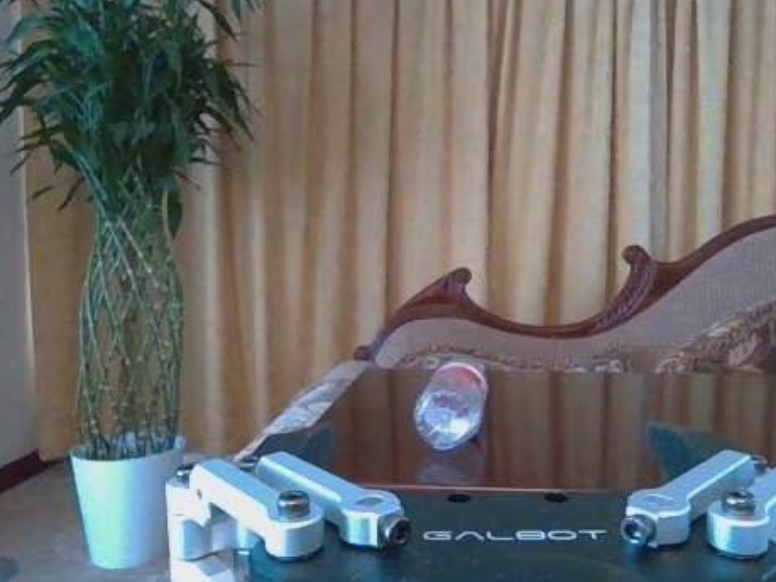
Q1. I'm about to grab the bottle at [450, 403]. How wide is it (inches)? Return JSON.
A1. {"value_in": 2.5}

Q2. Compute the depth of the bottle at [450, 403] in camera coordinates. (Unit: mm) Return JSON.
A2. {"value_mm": 638}

